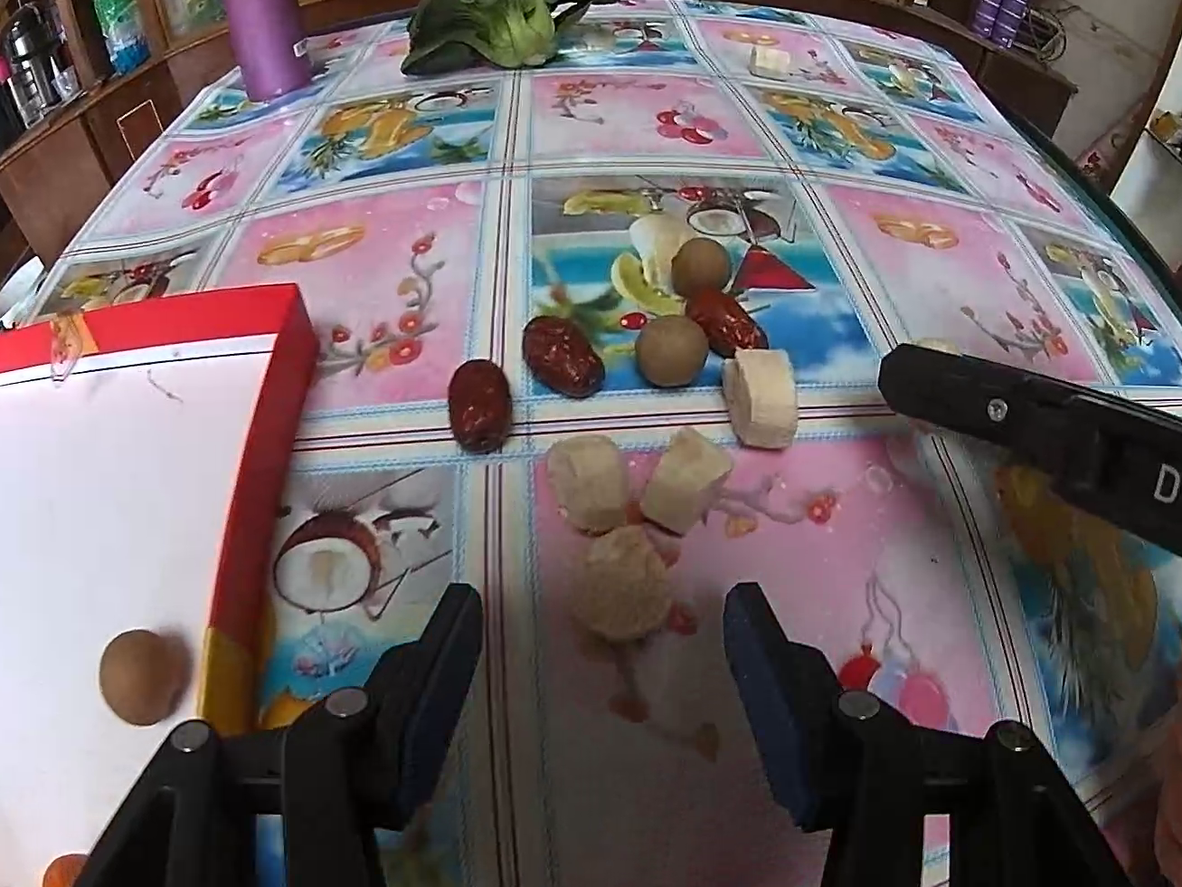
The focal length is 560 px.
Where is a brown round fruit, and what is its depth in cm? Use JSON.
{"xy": [668, 344], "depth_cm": 15.5}
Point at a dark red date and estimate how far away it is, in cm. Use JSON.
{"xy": [558, 352], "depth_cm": 15.9}
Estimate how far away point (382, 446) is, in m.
0.16
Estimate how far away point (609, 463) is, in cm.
13.2
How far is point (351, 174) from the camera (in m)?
0.24
